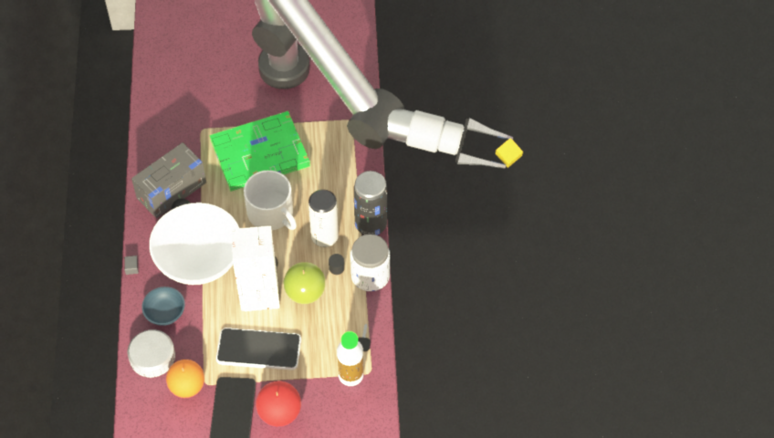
The image puts the bottle at <350, 359> at a depth of 9 ft.
The image puts the cylinder at <336, 264> at a depth of 9 ft.
The image puts the can at <323, 218> at a depth of 9 ft.
The image puts point <465, 250> at a depth of 13 ft.
The image puts the block at <508, 152> at a depth of 10 ft.
